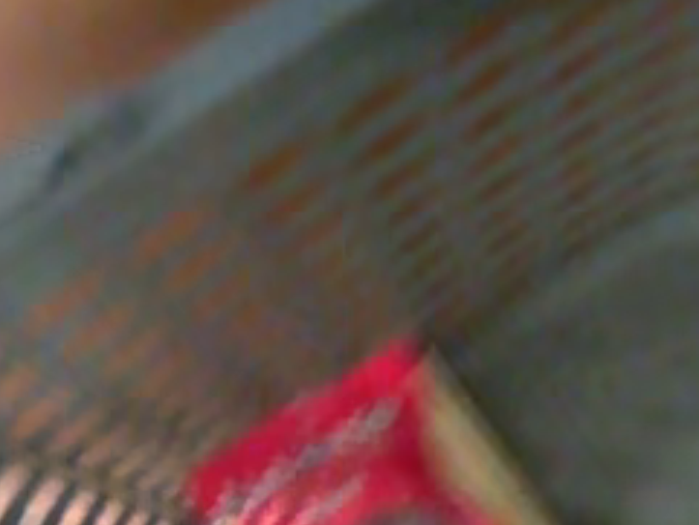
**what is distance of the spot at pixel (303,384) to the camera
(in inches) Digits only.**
15.5

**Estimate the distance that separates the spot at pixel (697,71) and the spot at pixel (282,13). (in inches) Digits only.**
7.2

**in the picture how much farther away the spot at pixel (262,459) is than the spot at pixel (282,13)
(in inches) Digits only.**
6.4

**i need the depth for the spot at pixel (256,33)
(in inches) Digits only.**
9.9

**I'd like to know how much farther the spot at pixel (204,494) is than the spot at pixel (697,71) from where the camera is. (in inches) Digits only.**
2.3

